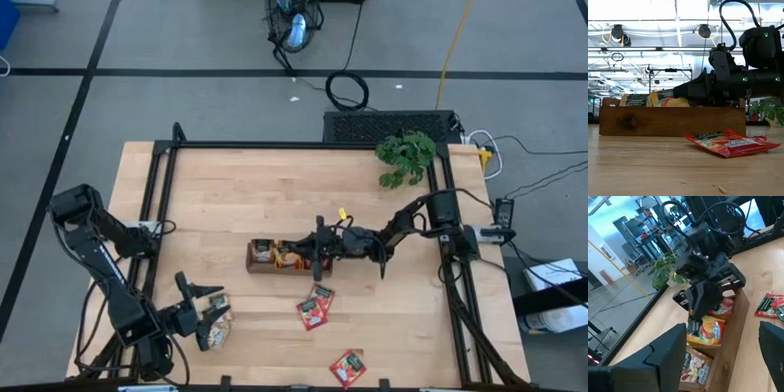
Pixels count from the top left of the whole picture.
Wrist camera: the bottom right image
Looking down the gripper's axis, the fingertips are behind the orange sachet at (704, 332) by 0.195 m.
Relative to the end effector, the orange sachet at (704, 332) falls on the left.
